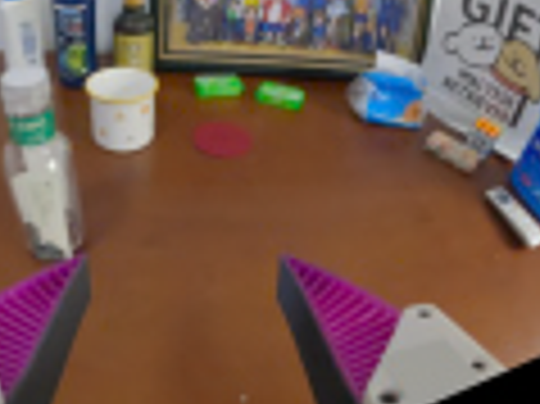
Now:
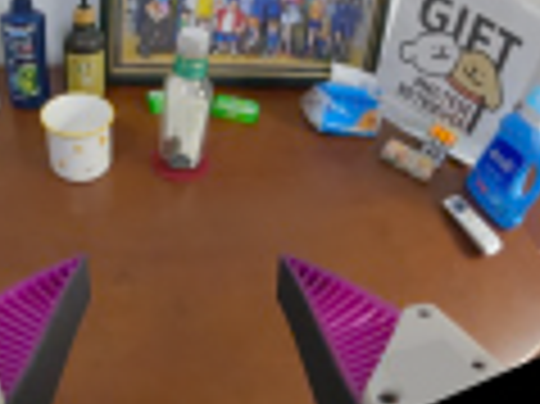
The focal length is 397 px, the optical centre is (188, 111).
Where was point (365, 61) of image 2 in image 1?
[410, 54]
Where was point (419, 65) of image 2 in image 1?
[463, 56]
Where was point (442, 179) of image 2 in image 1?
[486, 171]
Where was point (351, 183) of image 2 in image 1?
[394, 170]
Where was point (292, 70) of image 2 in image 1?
[338, 61]
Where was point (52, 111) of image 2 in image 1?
[97, 81]
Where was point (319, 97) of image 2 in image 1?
[364, 87]
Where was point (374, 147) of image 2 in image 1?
[419, 138]
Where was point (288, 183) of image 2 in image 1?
[330, 166]
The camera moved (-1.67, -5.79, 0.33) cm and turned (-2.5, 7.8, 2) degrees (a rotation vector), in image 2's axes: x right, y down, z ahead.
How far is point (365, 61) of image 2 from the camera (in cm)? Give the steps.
In image 1: (410, 54)
Lens distortion: too large to triangulate
Depth by eye ≈ 82.2 cm
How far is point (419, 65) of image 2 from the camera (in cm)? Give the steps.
In image 1: (463, 56)
Lens distortion: too large to triangulate
Depth by eye ≈ 66.1 cm
